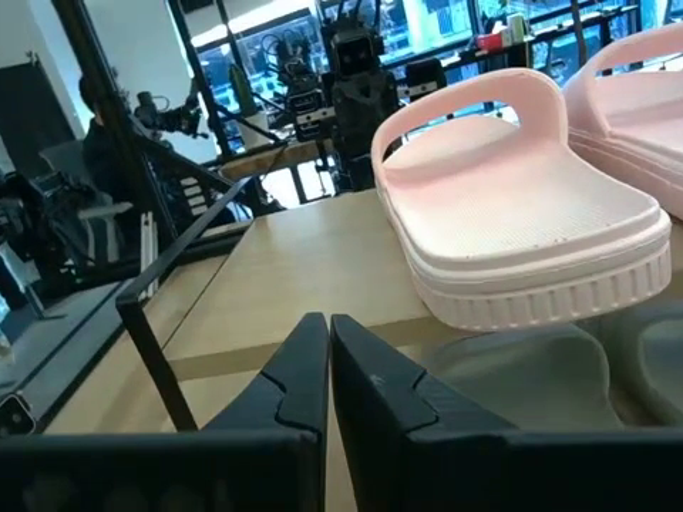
1. distance from camera to the spot at (98, 356)?
a: 984 mm
b: 551 mm
c: 308 mm
d: 1759 mm
b
2. distance from camera to the spot at (665, 80)?
a: 121 mm
b: 1133 mm
c: 537 mm
d: 255 mm
d
3. distance from camera to the spot at (172, 232)?
a: 294 mm
b: 777 mm
c: 478 mm
b
4. distance from camera to the spot at (13, 93)?
a: 2809 mm
b: 5861 mm
a
5. distance from camera to the spot at (421, 76)?
a: 308 mm
b: 568 mm
c: 167 mm
d: 90 mm
b
6. distance from camera to the spot at (333, 50)?
a: 960 mm
b: 336 mm
c: 568 mm
c
7. What's the distance to the spot at (458, 251) from the camera position?
a: 173 mm
b: 358 mm
a
